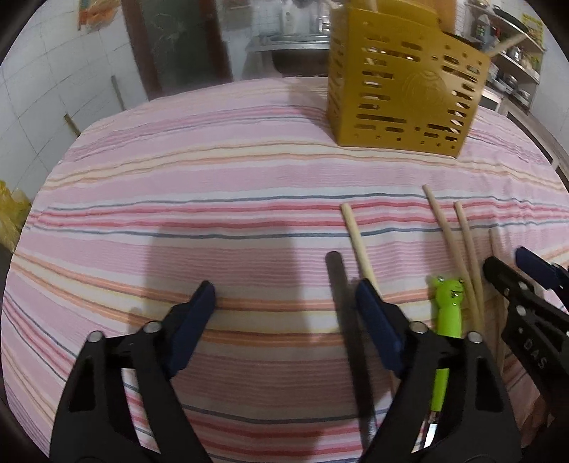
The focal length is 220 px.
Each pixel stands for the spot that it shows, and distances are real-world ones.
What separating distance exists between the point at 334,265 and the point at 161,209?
134 mm

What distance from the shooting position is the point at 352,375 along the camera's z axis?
8.7 cm

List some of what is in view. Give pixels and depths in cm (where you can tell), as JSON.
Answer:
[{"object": "yellow slotted utensil holder", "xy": [402, 89], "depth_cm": 13.9}, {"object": "dark metal utensil", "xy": [341, 306], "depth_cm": 10.9}, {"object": "green frog-topped utensil", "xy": [448, 306], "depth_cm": 9.3}, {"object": "dark door", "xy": [170, 46]}, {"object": "pink striped cloth", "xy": [177, 185], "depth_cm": 16.7}]

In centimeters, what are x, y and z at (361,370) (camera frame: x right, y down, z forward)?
(3.9, 7.2, 8.8)

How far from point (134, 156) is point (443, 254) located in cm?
30.8

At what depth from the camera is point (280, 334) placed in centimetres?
10.3

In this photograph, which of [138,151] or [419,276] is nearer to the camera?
[419,276]

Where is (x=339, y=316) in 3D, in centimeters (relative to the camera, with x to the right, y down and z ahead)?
(2.9, 4.7, 10.6)

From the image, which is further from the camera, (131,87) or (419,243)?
(131,87)

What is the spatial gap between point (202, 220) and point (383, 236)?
0.122 meters

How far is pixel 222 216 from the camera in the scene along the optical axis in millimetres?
147

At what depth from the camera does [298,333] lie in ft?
0.336

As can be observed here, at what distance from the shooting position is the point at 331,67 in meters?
0.174

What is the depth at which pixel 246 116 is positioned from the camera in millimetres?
225

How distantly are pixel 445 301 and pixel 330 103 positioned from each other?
0.207 m

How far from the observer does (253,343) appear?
0.329 feet

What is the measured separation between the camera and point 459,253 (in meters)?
0.117

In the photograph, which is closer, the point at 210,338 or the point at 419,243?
the point at 210,338
